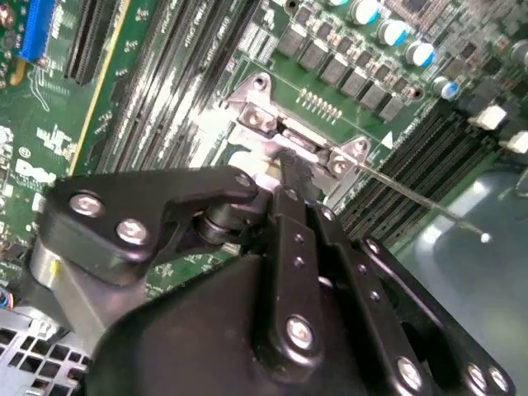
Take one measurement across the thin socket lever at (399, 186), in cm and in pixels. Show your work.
Actual size ≈ 8.6 cm
Endpoints: (335, 148), (490, 241)
Size in the image = sqrt((490 - 335)^2 + (241 - 148)^2) = 181 px
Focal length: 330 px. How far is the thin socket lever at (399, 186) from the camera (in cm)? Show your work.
Distance = focal length * actual size / size in the image = 330 * 8.6 / 181 = 15.7 cm
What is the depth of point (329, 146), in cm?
15.2
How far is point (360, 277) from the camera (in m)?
0.089
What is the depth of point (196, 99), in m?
0.143
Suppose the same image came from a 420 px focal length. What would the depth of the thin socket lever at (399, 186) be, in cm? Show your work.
Distance = focal length * actual size / size in the image = 420 * 8.6 / 181 = 20.0 cm
